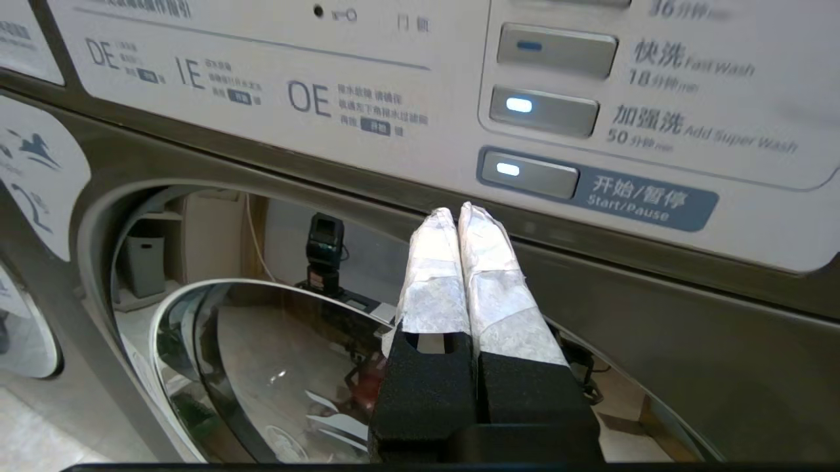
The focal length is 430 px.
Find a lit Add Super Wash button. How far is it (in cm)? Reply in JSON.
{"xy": [543, 110], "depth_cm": 12.7}
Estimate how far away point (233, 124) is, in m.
0.181
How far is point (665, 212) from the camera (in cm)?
12.9
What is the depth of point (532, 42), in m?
0.117
